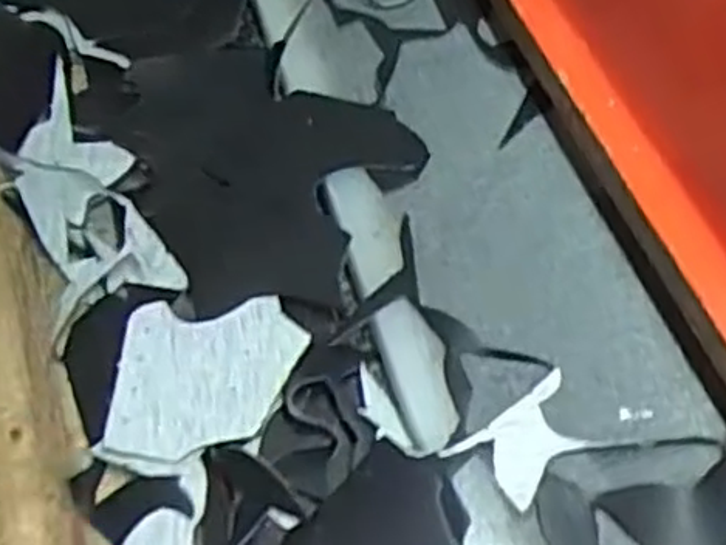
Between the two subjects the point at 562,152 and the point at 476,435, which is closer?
the point at 476,435

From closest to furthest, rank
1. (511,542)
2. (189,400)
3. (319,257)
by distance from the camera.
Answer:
1. (511,542)
2. (189,400)
3. (319,257)

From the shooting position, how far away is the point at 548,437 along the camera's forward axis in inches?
20.86

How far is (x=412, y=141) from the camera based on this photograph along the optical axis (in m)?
0.638

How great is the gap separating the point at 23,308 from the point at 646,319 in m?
0.358

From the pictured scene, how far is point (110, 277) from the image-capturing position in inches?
23.12

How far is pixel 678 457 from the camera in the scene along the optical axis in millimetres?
516

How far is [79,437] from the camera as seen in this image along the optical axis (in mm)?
547

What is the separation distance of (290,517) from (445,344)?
0.425 feet

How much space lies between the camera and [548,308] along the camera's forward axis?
1.880 feet

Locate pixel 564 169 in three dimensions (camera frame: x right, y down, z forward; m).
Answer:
(0.128, -0.066, 0.628)

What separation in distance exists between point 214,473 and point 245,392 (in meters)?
0.052

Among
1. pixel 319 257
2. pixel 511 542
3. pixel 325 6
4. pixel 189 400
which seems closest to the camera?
pixel 511 542

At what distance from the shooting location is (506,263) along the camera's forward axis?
0.588 meters

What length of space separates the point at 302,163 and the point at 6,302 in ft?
0.654

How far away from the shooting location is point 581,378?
22.15 inches

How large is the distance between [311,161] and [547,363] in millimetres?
198

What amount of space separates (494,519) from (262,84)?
1.130 ft

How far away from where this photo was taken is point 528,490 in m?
0.511

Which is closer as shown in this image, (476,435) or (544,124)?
(476,435)

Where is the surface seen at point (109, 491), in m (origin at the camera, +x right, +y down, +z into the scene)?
(-0.136, 0.118, 0.527)

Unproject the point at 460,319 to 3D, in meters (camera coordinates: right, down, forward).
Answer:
(0.056, 0.027, 0.568)
